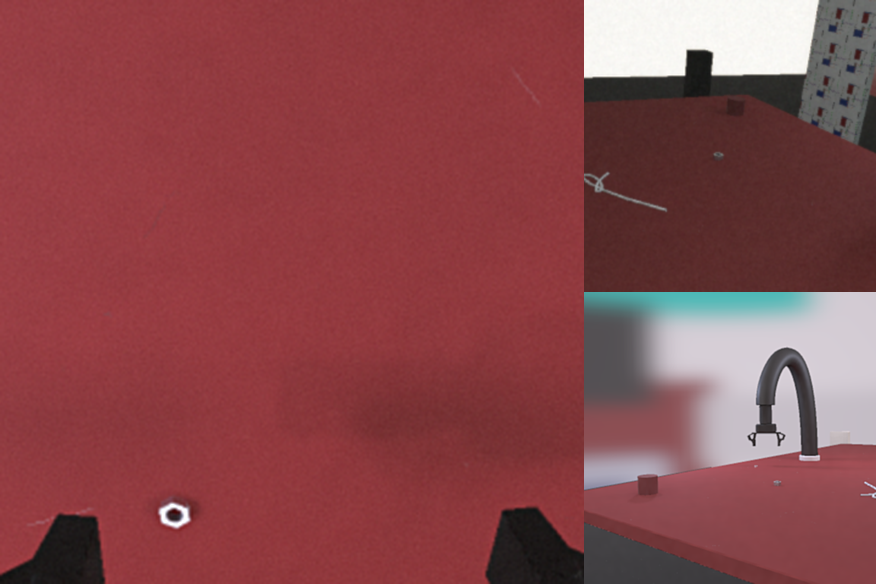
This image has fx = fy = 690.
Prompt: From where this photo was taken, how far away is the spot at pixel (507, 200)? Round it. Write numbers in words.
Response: twenty-one centimetres

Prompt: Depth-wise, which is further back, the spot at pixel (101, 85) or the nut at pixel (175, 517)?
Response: the nut at pixel (175, 517)

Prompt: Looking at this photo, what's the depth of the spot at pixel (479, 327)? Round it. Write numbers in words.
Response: twenty-two centimetres

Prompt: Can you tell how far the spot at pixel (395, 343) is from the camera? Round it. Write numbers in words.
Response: twenty-two centimetres

